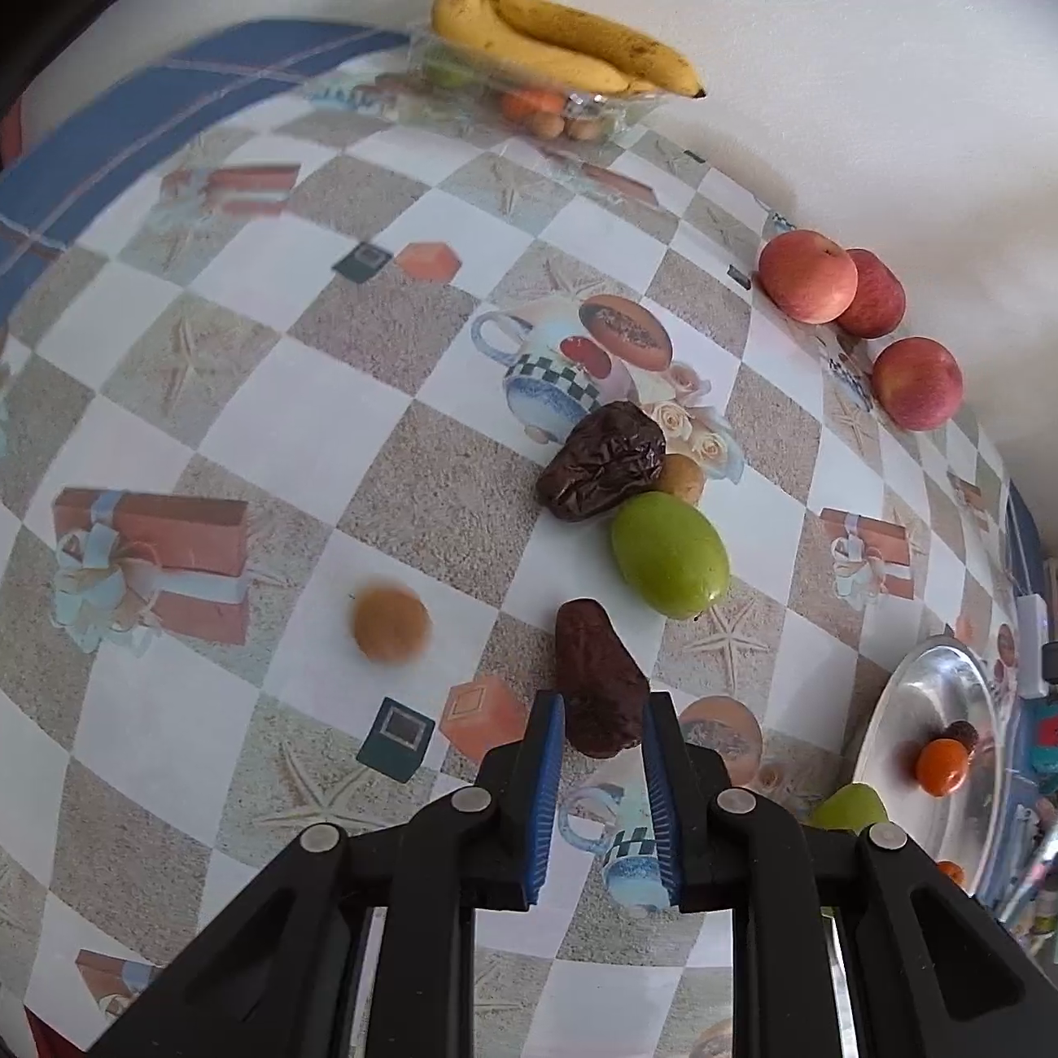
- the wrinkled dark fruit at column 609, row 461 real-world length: 0.053 m
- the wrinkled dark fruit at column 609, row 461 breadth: 0.033 m
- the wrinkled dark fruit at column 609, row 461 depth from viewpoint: 0.185 m
